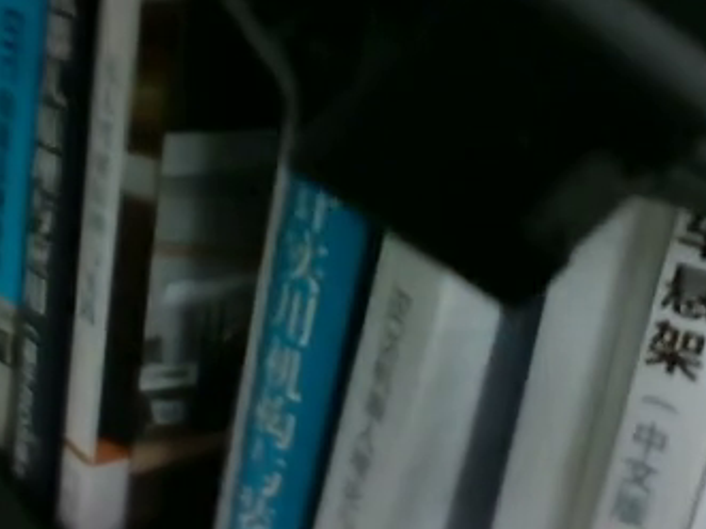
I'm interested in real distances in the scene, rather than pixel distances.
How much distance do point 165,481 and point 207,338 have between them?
41 mm

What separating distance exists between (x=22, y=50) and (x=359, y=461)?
0.443ft

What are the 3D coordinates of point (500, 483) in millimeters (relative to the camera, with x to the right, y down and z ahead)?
(28, 41, 244)

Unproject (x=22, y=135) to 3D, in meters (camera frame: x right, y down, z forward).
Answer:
(-0.079, -0.031, 0.308)

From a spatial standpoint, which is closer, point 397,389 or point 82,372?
point 397,389

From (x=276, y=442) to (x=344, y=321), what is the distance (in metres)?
0.037

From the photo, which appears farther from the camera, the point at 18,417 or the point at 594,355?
the point at 18,417

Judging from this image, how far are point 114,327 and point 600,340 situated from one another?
13.6 cm

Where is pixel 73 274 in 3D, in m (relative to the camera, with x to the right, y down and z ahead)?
(-0.067, 0.002, 0.306)

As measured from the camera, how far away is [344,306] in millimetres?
231

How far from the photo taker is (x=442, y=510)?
0.787 feet

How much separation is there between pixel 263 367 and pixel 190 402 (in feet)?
0.232

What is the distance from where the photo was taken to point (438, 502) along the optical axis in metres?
0.238

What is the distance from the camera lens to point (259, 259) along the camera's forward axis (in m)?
0.312

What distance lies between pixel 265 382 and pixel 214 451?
8.2 cm

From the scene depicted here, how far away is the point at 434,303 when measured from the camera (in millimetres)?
208

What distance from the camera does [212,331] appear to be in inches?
12.33

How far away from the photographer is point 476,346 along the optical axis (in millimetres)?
216

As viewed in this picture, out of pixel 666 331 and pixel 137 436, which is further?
pixel 137 436

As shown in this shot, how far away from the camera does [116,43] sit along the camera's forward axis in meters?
0.276

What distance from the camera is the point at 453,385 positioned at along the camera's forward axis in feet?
0.721
